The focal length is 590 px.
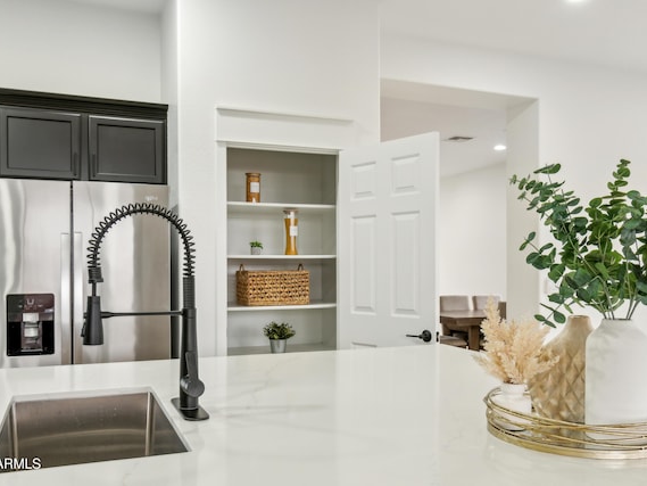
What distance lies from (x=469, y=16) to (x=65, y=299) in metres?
3.11

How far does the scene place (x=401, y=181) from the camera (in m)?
3.38

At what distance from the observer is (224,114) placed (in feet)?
11.3

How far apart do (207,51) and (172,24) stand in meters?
0.31

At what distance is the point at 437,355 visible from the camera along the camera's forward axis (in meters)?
2.17

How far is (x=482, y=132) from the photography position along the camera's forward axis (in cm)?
685

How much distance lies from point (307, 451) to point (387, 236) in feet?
8.03

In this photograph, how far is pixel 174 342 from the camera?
348 cm

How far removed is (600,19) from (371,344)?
2759 millimetres

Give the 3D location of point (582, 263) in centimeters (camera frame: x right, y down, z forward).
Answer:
(47, 4, 107)

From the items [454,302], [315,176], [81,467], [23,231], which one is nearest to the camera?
[81,467]

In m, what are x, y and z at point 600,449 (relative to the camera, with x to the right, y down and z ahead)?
(0.48, 0.36, 1.01)

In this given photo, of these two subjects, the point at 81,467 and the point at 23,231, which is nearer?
the point at 81,467

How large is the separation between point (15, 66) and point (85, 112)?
2.14 ft

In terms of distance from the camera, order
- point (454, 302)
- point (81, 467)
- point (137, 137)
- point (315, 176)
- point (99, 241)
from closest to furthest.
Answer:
1. point (81, 467)
2. point (99, 241)
3. point (137, 137)
4. point (315, 176)
5. point (454, 302)

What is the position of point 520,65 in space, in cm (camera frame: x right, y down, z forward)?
(158, -142, 469)

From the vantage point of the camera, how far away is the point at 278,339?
378 cm

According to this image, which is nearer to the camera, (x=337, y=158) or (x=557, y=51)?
(x=337, y=158)

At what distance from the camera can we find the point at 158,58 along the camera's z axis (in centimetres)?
397

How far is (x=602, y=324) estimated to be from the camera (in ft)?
3.46

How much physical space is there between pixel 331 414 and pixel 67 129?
2.77 meters

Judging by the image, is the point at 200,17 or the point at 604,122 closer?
the point at 200,17

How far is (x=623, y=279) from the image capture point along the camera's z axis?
1.03m
